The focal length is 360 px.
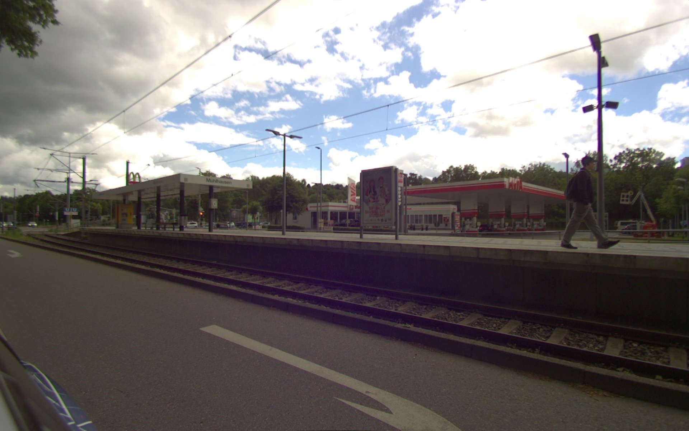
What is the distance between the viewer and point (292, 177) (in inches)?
1852

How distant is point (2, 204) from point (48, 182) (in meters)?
16.6

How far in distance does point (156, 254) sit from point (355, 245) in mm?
13697

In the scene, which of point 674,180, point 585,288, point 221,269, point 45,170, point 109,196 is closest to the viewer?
point 585,288

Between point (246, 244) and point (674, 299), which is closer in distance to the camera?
point (674, 299)

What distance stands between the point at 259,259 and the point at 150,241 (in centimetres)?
1075

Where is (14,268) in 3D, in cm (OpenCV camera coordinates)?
(-1039, 169, 1147)

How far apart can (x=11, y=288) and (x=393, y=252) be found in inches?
341

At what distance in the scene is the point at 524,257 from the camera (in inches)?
254

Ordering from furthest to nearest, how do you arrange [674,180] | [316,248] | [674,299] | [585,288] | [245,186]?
1. [674,180]
2. [245,186]
3. [316,248]
4. [585,288]
5. [674,299]

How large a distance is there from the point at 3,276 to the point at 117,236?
16066mm

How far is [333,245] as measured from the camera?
961 cm

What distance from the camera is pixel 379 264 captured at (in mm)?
9429

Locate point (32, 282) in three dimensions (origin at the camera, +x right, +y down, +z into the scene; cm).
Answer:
(-745, 162, 870)

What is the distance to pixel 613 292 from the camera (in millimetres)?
6121

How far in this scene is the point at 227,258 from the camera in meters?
14.6

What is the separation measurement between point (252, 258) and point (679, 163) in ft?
302

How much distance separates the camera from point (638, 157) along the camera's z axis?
72343mm

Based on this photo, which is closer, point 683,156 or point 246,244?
point 246,244

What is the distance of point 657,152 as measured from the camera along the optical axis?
70.7 metres

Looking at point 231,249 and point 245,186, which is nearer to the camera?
point 231,249

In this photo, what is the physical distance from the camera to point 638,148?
73590 millimetres

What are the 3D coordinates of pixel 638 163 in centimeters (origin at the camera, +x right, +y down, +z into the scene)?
(6143, -1019, 7348)
